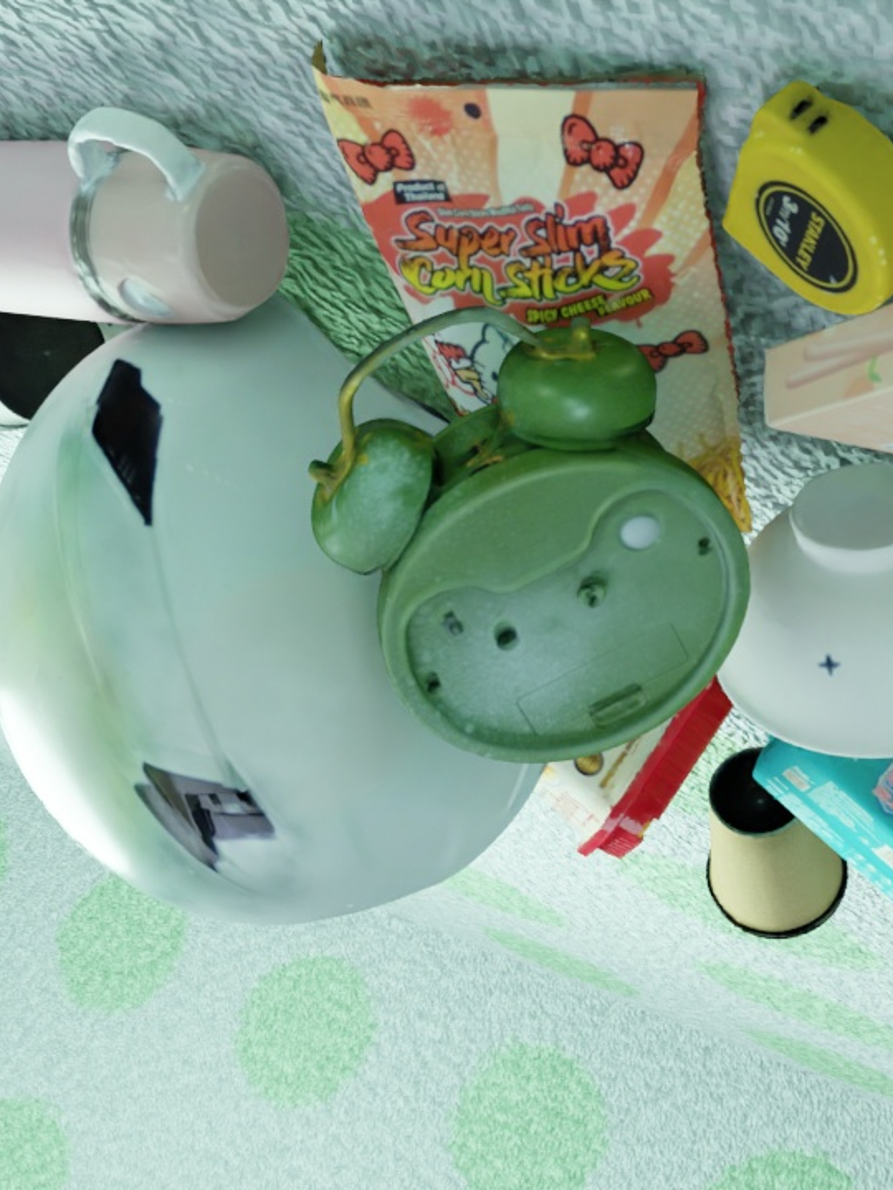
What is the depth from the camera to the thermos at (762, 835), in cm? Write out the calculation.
Edge pixels: (759, 748), (759, 936)
Actual span across the view ≈ 11.9 cm
Span in pixels = 936 − 748 = 188 px
Focal length ≈ 1520 px
Depth = focal length × actual span / span in pixels = 1520 × 11.9 / 188 = 96.2 cm
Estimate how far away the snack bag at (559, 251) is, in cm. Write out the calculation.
Edge pixels: (314, 50), (747, 529)
Actual span across the view ≈ 21.4 cm
Span in pixels = √((747 − 314)² + (529 − 50)²) = 646 px
Depth = focal length × actual span / span in pixels = 1520 × 21.4 / 646 = 50.4 cm
